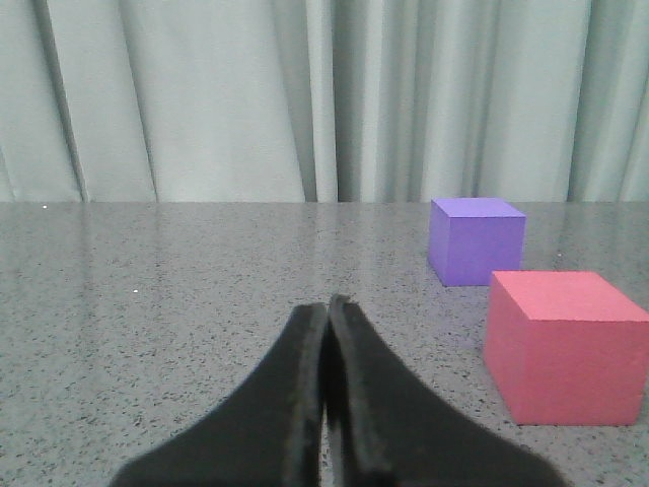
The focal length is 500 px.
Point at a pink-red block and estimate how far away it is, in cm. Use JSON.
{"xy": [566, 344], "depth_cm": 23.9}
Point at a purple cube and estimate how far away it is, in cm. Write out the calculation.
Location: (477, 235)
Endpoints: (429, 241), (522, 241)
Apparent span = 522 − 429 = 93 px
Real span ≈ 7.9 cm
Depth = focal length × real span / apparent span = 500 × 7.9 / 93 = 42.5 cm
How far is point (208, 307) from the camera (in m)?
0.375
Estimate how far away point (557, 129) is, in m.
0.647
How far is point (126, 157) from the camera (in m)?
0.650
